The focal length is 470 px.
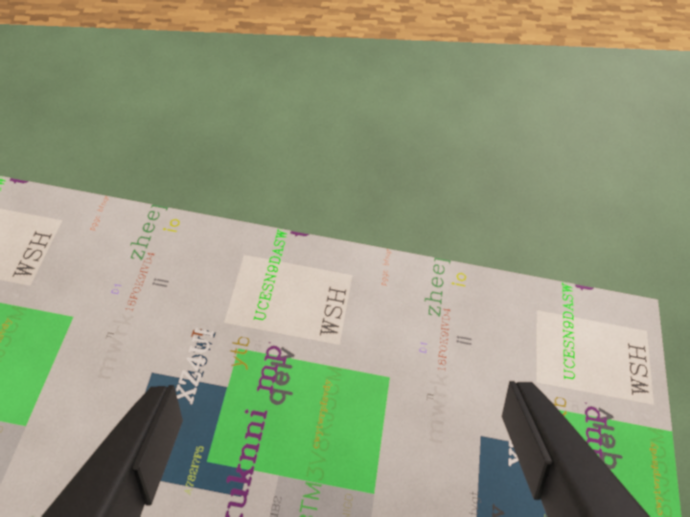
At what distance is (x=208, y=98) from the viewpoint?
0.23 metres

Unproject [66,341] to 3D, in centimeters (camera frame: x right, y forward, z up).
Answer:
(-10.8, 18.1, -3.2)

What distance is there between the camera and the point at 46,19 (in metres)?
1.17

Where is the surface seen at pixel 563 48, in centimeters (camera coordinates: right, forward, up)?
(12.4, 26.6, 11.9)

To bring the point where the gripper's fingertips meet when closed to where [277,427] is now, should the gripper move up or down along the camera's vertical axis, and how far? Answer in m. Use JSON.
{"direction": "down", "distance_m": 0.022}

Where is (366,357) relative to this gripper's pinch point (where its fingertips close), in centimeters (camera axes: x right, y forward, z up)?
(0.9, 5.2, 0.1)

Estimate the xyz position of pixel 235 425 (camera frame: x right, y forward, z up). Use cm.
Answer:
(-4.1, 17.3, -6.2)

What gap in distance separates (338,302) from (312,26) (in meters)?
1.20

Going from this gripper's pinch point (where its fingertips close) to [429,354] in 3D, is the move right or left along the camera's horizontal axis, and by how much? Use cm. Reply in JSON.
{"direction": "right", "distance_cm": 3.5}

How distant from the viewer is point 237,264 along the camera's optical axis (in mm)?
199

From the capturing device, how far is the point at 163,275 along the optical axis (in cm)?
19.5

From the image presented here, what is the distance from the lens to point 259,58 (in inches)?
9.75

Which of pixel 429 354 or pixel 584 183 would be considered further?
pixel 584 183

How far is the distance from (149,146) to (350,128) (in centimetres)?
9.6

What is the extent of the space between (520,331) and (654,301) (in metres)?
0.06

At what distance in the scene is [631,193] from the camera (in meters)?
0.23

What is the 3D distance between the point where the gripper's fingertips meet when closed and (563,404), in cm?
10.1

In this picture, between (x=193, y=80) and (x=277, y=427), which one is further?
(x=193, y=80)

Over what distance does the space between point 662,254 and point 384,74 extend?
6.34 inches

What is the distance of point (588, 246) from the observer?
21.4 cm

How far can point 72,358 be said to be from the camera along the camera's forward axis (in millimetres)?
179

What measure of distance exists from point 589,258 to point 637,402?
6.3 centimetres

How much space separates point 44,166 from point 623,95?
294 millimetres

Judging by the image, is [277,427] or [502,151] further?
[502,151]

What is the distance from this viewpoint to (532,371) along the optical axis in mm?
188
